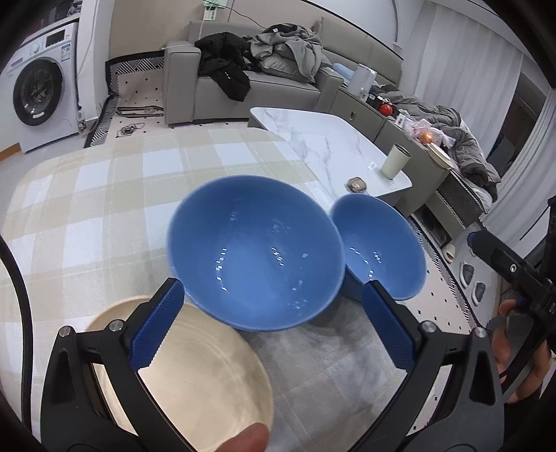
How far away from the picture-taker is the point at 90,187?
12.61 inches

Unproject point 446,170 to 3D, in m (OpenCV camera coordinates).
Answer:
(1.184, -0.346, 1.051)

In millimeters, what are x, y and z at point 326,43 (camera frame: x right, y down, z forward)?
(723, -2329, 2003)

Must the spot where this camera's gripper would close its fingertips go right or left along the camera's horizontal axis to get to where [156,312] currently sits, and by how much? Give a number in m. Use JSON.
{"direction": "left", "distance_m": 0.051}

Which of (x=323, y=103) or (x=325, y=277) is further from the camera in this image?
(x=323, y=103)

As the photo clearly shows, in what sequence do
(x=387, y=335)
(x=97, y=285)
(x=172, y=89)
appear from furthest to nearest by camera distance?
(x=172, y=89), (x=97, y=285), (x=387, y=335)

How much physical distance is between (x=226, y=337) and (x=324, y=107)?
2175mm

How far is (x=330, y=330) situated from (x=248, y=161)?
0.398 meters

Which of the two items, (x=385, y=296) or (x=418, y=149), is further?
(x=418, y=149)

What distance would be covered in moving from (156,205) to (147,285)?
0.498 ft

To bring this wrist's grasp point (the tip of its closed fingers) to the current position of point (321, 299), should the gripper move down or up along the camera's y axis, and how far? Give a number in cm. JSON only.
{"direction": "down", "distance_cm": 5.1}

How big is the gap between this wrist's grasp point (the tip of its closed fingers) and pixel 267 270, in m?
0.163

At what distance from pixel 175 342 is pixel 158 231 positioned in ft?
0.587

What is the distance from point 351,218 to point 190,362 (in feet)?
1.177

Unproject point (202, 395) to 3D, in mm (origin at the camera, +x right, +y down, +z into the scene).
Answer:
(-85, 215, 187)

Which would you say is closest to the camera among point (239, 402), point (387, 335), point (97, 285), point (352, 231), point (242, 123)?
point (387, 335)

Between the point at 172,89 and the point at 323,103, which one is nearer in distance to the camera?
the point at 172,89

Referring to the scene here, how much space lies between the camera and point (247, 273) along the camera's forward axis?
0.283 meters

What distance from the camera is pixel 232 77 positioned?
124.7cm

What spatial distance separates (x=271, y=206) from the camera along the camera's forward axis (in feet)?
0.994

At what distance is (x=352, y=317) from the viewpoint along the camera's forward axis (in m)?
0.311

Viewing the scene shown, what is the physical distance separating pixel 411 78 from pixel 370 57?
3.485 ft

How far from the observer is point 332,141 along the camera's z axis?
93.4 cm

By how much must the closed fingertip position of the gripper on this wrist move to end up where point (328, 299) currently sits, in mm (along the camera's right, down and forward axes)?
(60, 48, 79)

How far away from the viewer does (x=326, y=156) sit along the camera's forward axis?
80.1 cm

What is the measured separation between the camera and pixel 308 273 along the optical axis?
0.267 m

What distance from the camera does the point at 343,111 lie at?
5.006 ft
